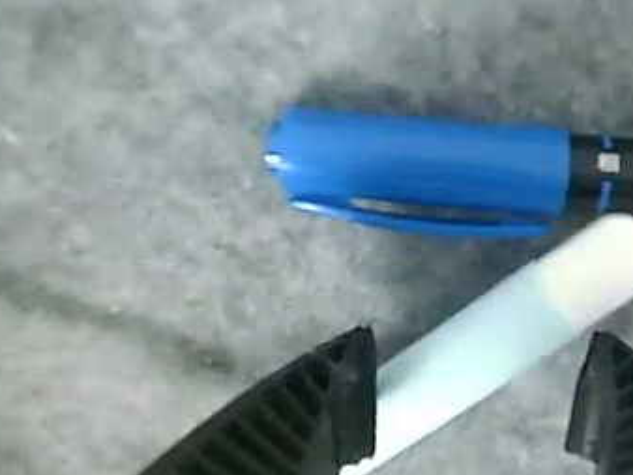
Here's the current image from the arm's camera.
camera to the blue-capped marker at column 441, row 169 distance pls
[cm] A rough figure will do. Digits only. 12
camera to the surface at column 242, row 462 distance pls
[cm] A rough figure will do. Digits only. 10
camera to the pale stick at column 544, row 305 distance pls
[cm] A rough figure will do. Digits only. 12
